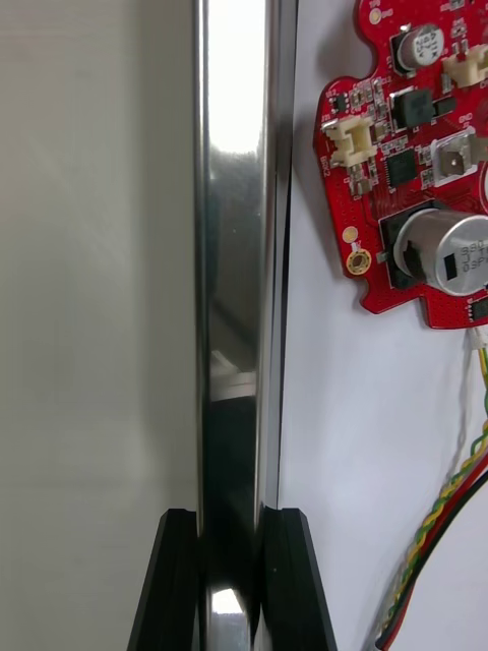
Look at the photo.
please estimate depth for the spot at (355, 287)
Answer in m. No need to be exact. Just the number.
0.12
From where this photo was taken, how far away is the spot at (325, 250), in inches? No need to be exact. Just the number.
5
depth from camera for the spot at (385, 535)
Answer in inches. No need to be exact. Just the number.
6
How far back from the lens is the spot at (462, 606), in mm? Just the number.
163
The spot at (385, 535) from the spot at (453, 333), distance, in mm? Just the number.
80
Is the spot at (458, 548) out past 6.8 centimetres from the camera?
yes
